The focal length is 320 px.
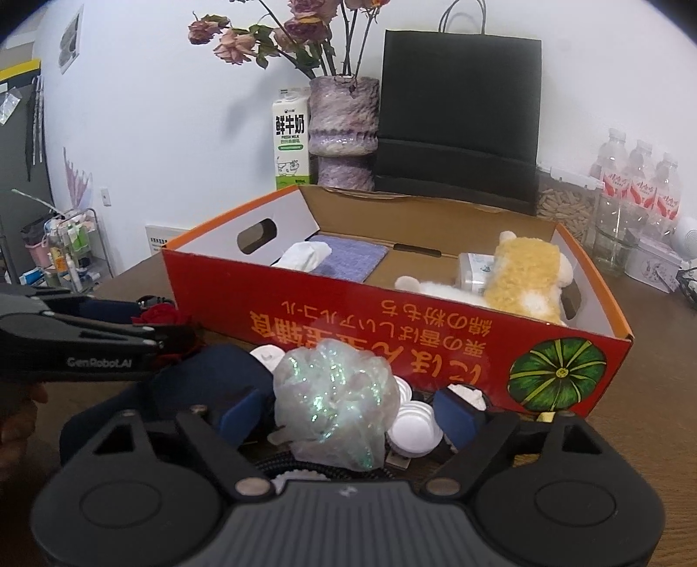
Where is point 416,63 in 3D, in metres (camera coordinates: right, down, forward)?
(0.104, -0.391, 0.386)

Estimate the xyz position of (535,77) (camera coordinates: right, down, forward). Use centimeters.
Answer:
(26.4, -33.6, 30.9)

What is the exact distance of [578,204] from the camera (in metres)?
0.386

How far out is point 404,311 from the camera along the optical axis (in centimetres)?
17.0

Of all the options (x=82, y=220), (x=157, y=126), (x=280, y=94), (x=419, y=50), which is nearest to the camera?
(x=419, y=50)

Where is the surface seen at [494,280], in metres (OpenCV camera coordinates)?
(0.098, -0.023, 0.203)

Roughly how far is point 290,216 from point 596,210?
45.6cm

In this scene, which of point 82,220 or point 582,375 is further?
point 82,220

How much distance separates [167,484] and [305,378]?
77 millimetres

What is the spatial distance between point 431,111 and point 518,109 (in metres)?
0.136

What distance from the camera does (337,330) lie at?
0.643 feet

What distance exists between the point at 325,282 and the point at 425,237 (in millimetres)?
236

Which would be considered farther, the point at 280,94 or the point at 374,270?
the point at 280,94

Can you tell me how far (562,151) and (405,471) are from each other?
1.925ft

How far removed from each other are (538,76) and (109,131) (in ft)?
4.904

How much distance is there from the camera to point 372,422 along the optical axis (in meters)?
0.121

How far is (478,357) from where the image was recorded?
16.8 cm

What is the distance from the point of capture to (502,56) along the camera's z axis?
0.318 metres

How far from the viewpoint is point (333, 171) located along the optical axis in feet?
1.785

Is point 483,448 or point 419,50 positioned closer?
point 483,448

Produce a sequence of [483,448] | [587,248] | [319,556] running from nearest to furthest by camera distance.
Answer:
[319,556] → [483,448] → [587,248]

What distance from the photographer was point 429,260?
367 millimetres

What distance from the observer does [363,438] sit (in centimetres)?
12.1
